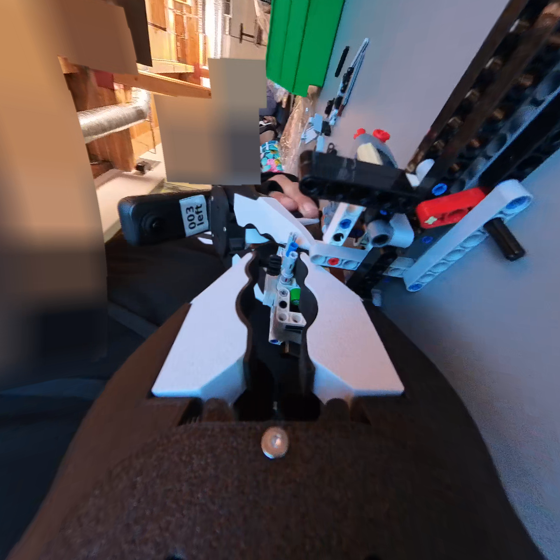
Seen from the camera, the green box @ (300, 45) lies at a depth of 365 millimeters.
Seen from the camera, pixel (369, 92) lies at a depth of 208 millimeters.
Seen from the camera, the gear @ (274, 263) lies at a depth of 148 millimeters.
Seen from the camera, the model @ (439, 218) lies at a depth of 90 millimeters.
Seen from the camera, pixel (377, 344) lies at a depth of 76 millimeters.
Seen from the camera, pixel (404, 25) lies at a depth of 165 millimeters.
